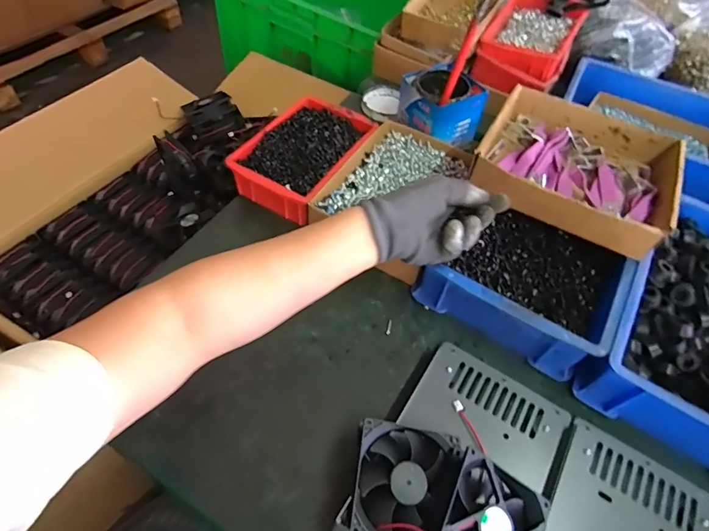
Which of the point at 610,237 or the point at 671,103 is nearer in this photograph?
the point at 610,237

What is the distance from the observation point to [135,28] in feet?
6.890

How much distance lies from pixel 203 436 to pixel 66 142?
663 mm

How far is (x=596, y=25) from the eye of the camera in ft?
2.733

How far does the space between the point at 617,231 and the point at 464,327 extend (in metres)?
0.196

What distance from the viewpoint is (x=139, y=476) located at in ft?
1.903

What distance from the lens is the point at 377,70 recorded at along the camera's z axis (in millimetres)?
786

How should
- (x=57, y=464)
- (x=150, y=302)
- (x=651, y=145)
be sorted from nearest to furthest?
1. (x=57, y=464)
2. (x=150, y=302)
3. (x=651, y=145)

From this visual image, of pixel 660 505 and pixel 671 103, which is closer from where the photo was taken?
pixel 660 505

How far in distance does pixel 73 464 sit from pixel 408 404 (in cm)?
28.5

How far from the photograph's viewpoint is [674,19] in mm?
844

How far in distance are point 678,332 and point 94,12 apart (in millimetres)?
2697

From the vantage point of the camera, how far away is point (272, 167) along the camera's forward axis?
1.856 ft

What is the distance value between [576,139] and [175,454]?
597 millimetres

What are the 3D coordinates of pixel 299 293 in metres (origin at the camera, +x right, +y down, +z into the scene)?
(-0.049, 0.025, 0.388)

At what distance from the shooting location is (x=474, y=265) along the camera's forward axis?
1.654 feet

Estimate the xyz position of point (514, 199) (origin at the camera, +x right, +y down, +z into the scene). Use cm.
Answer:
(18.6, -7.7, 50.2)

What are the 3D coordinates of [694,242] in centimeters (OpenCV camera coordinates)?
(40.3, -2.8, 51.1)

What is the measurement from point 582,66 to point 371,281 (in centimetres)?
55.8

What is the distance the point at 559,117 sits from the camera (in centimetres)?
58.6

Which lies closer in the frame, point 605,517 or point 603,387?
point 605,517

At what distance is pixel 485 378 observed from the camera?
18.22 inches

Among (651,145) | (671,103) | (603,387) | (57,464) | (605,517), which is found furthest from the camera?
(671,103)
